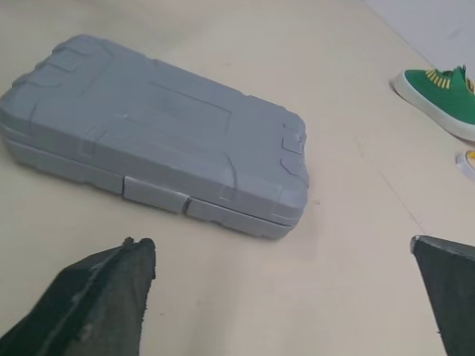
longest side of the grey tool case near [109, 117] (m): 0.18
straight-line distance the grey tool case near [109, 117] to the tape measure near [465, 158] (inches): 17
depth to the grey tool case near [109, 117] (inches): 8
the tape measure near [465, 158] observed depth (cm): 46
